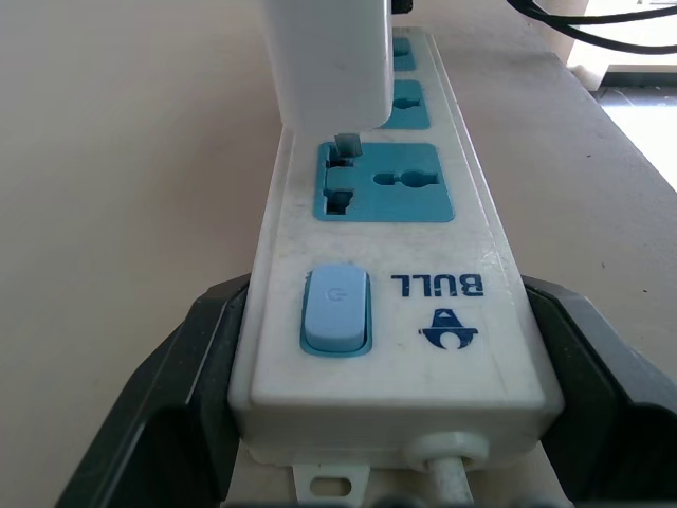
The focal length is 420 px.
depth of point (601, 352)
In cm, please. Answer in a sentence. The depth of point (601, 352) is 6.4cm.
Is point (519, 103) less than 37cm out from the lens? Yep
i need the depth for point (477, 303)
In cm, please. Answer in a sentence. Measured from the camera, point (477, 303) is 8.0cm away.
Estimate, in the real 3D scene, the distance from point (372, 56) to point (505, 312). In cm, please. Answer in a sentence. The segment joining point (372, 56) and point (505, 312) has a length of 5.4cm.
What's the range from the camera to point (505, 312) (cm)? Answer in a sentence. The camera depth at point (505, 312) is 7.9cm.
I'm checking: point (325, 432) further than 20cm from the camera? Nope
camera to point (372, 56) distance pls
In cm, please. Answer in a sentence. Seen from the camera, point (372, 56) lies at a depth of 7.7cm.
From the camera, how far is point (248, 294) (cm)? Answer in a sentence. Measured from the camera, point (248, 294) is 8.5cm away.
